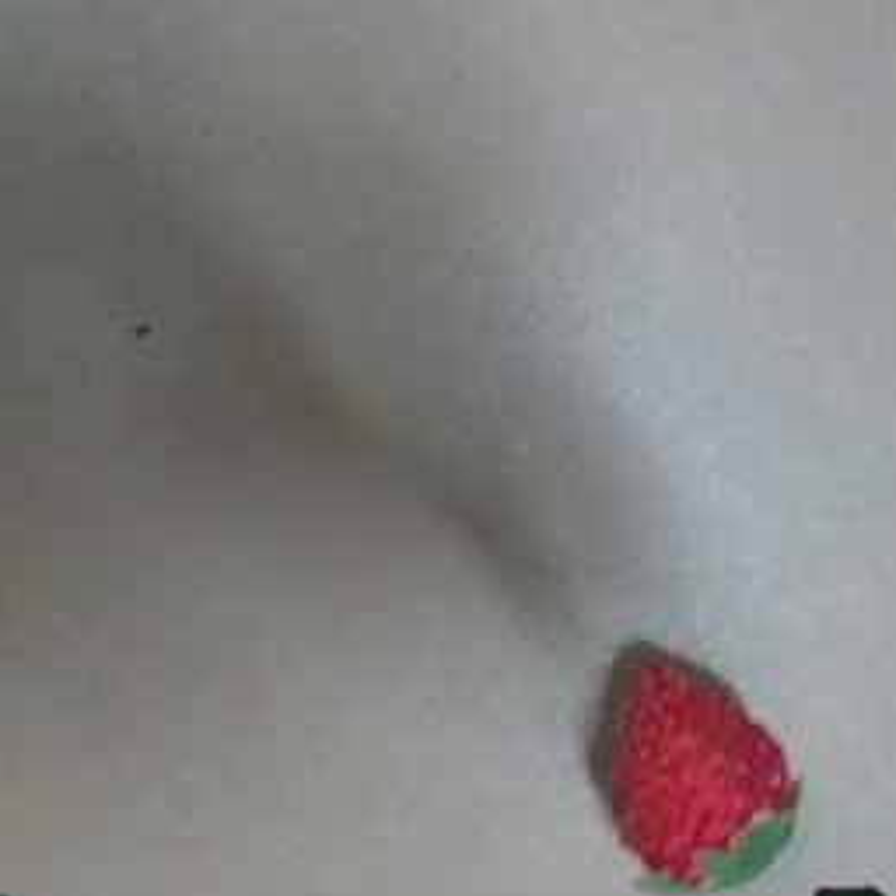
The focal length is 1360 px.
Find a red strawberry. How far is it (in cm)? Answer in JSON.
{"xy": [698, 785], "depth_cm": 21.5}
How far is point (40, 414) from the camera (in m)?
0.22
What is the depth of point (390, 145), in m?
0.22
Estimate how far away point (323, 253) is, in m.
0.22
